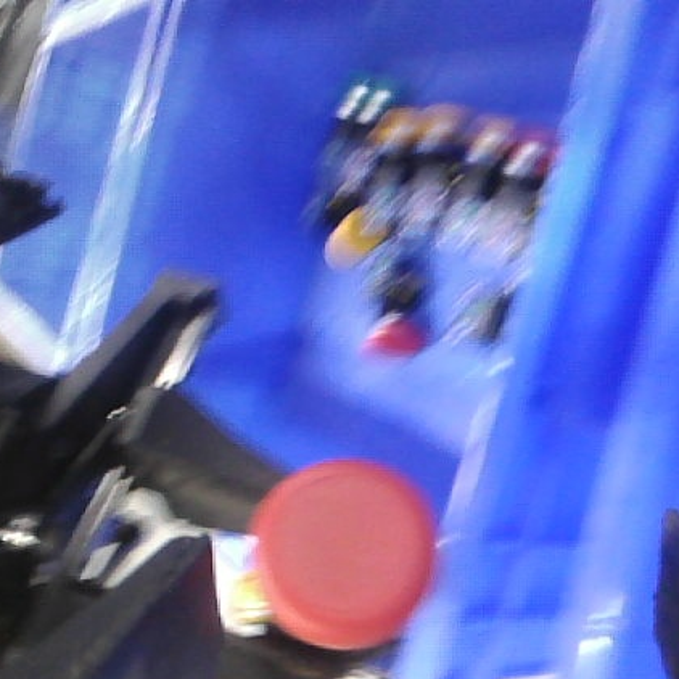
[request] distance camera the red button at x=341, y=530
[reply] Looks like 14.6 centimeters.
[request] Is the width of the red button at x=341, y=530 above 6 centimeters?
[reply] No
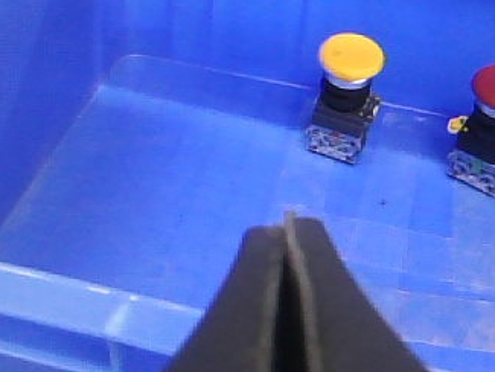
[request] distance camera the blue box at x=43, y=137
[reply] Looks like 43.0 centimeters.
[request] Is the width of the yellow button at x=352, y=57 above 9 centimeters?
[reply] No
